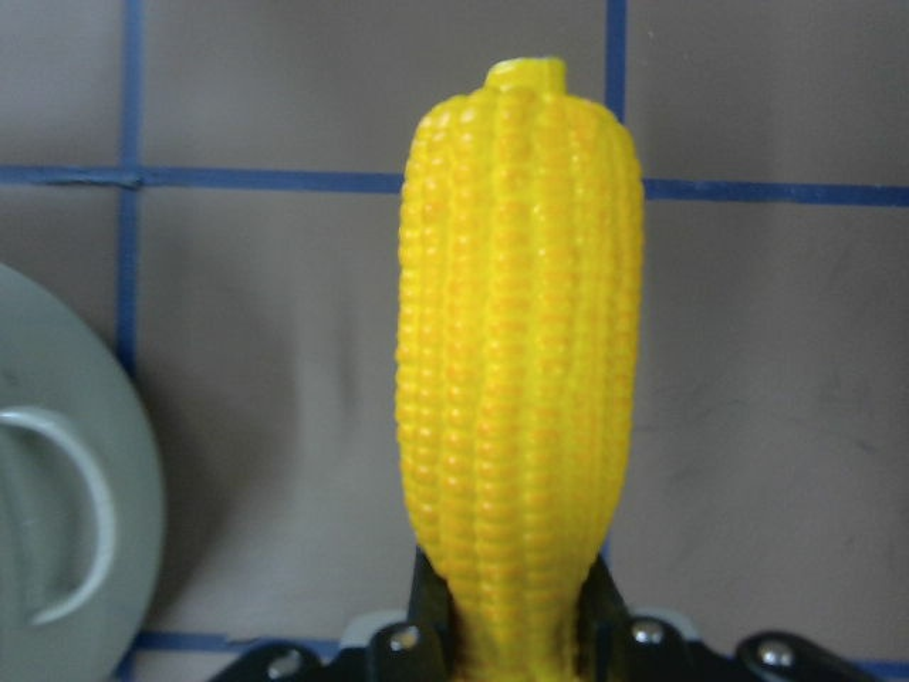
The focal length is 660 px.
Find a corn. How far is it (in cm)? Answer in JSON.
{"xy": [521, 240], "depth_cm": 12.4}
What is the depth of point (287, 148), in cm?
32.8
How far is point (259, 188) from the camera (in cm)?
32.9
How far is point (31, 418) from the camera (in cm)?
21.1
